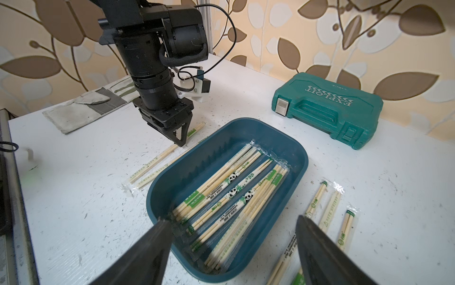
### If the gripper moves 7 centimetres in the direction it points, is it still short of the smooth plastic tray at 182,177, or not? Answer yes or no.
yes

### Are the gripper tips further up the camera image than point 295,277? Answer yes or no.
yes

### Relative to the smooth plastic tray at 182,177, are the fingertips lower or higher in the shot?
lower

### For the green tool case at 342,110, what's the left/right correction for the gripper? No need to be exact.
right by 11 inches

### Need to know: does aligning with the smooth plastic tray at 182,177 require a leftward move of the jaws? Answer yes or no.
yes

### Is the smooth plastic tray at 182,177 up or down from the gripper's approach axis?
down

